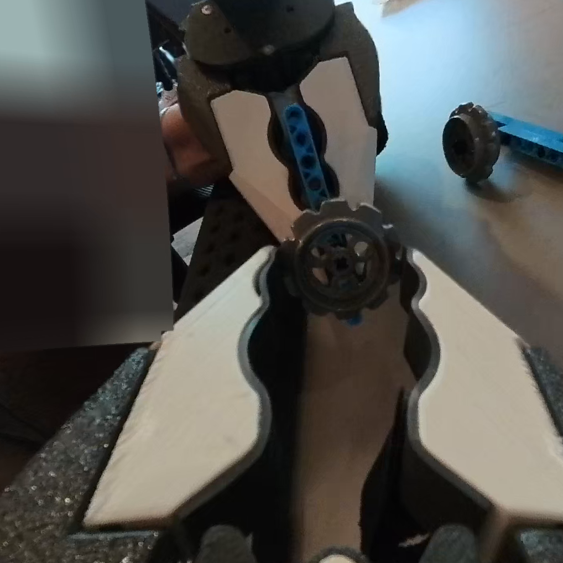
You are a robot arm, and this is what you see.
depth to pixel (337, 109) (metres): 0.190
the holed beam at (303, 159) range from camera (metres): 0.171
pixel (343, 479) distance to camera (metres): 0.183
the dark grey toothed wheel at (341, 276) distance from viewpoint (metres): 0.143
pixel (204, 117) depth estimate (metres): 0.206
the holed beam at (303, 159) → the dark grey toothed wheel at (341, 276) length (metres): 0.054
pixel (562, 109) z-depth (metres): 0.223
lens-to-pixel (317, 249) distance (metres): 0.144
